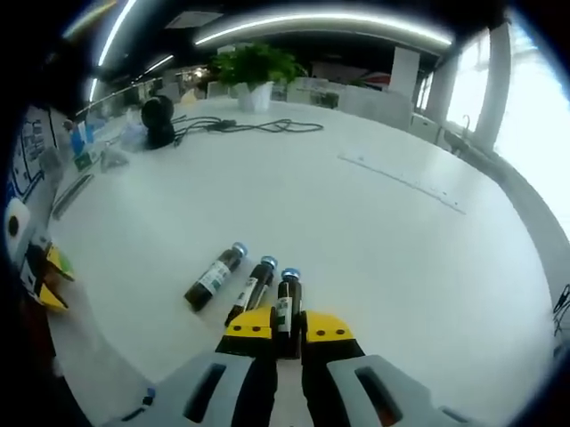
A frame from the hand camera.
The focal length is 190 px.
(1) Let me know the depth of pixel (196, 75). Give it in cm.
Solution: 298.8 cm
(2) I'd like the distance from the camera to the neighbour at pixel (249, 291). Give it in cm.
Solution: 12.4 cm
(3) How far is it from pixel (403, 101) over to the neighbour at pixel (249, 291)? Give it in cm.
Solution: 155.8 cm
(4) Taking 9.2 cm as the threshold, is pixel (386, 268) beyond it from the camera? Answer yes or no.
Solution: Yes
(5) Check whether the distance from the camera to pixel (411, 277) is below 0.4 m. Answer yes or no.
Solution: Yes
